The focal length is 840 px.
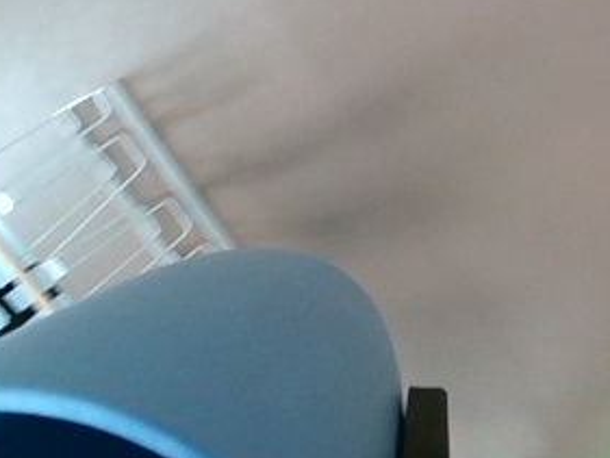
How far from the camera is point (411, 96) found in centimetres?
66.1

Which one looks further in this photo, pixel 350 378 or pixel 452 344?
pixel 452 344

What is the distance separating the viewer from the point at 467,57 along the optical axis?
59.9 centimetres

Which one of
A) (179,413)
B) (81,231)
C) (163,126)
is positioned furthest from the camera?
(81,231)

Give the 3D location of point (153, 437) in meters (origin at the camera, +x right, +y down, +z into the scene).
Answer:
(-0.015, 0.021, 0.095)

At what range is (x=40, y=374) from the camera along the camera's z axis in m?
0.103

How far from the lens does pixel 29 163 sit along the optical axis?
0.951m

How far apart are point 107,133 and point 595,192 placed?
570mm

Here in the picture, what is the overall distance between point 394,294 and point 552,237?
0.728 feet

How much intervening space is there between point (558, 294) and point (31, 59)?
0.646 m

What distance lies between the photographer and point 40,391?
9.8cm

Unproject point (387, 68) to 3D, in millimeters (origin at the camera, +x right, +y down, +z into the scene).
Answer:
(65, -127, 659)

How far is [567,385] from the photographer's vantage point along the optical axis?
2.514 feet

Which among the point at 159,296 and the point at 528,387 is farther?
the point at 528,387

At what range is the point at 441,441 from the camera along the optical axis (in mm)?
140

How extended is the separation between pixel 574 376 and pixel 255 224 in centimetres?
36.7

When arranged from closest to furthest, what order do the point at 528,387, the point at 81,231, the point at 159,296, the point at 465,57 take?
the point at 159,296 < the point at 465,57 < the point at 528,387 < the point at 81,231

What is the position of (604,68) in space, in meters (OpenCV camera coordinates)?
(0.199, -0.106, 0.532)

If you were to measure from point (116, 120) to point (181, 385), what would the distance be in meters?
0.872

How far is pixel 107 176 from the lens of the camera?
39.23 inches

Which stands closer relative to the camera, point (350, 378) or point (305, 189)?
point (350, 378)

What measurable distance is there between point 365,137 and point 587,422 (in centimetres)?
34.4

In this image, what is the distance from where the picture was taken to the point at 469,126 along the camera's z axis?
2.105 feet
